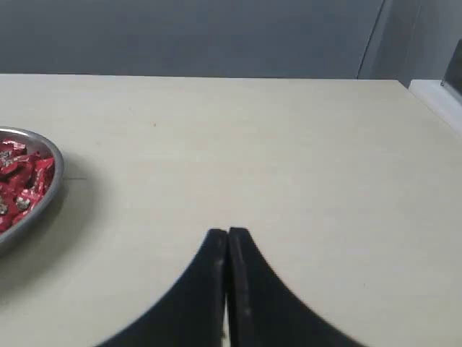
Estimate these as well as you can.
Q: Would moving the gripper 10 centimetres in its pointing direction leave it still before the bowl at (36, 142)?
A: Yes
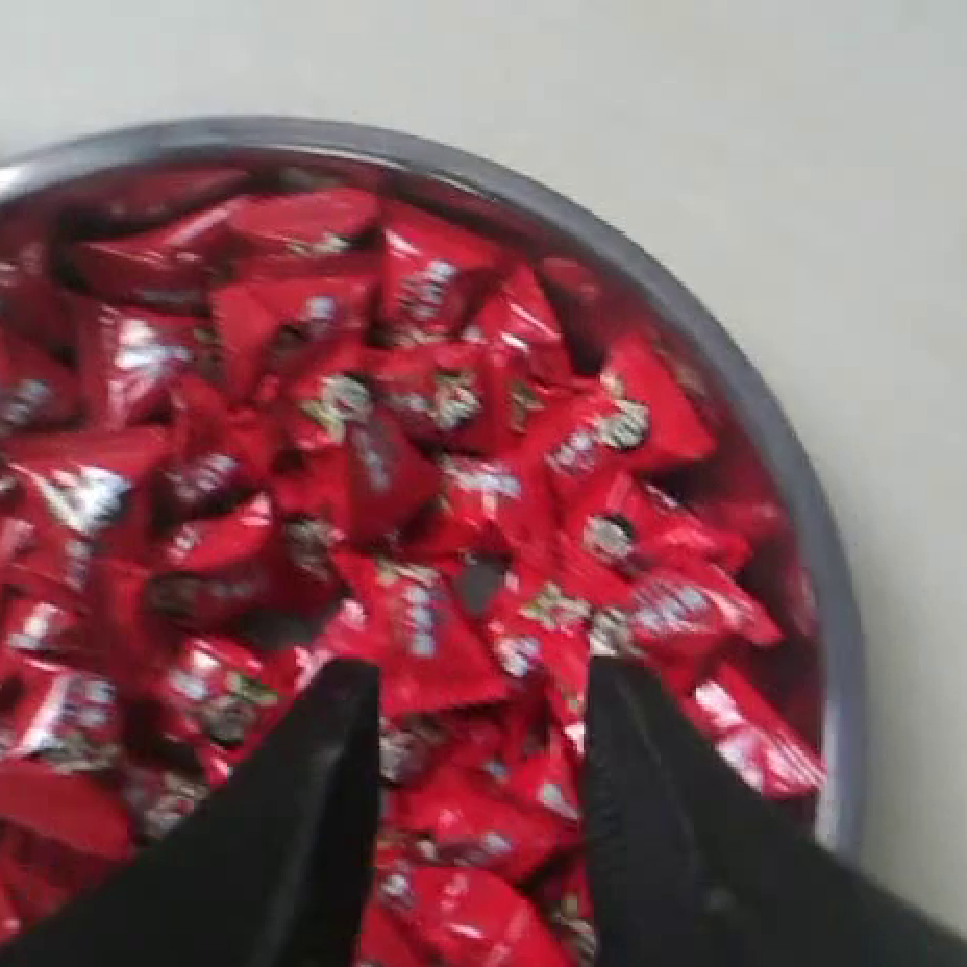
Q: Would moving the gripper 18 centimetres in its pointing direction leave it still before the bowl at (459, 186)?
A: No
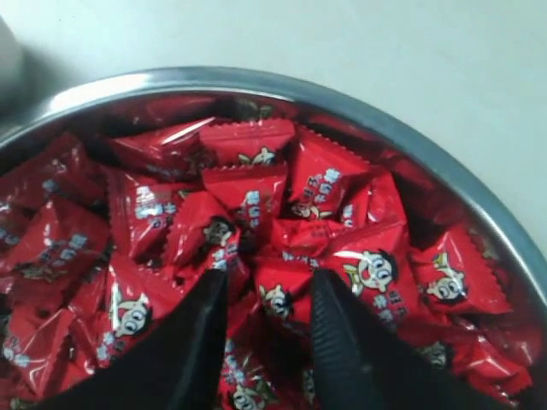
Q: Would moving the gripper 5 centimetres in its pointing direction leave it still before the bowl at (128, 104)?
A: No
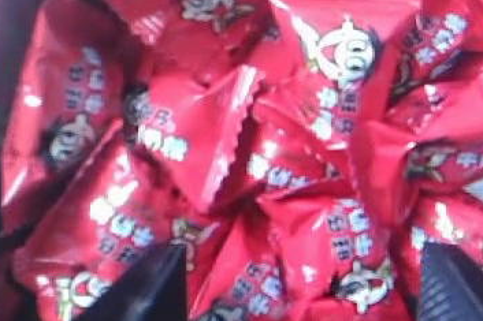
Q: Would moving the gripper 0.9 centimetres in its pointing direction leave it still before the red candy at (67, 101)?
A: Yes
